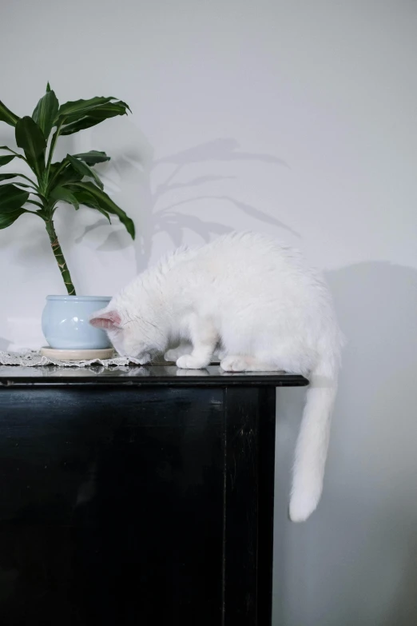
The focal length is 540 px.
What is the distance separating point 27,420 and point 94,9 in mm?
1298

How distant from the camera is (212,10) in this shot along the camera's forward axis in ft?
5.43

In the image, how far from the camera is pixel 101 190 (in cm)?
136

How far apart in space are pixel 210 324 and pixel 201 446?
10.8 inches

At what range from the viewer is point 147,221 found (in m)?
1.63

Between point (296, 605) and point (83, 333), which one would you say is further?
point (296, 605)

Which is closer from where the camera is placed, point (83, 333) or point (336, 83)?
point (83, 333)

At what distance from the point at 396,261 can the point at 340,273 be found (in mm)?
178

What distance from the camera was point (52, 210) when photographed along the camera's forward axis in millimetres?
1386

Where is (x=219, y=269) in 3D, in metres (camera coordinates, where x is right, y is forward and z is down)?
(0.02, 1.15, -0.09)

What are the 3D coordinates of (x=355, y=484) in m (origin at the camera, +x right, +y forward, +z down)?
(0.44, 1.64, 0.52)

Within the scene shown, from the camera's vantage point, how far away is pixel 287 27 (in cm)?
166

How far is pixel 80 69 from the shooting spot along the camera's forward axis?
5.34 ft

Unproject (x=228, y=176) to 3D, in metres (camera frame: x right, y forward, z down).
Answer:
(0.06, 1.65, -0.42)

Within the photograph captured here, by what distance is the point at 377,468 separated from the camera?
164cm

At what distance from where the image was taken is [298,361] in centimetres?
108

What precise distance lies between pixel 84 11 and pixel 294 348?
49.6 inches

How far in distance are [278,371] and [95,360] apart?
0.39 meters

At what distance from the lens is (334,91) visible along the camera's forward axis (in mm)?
1660

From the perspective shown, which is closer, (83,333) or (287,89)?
(83,333)

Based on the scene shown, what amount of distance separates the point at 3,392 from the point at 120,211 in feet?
1.94
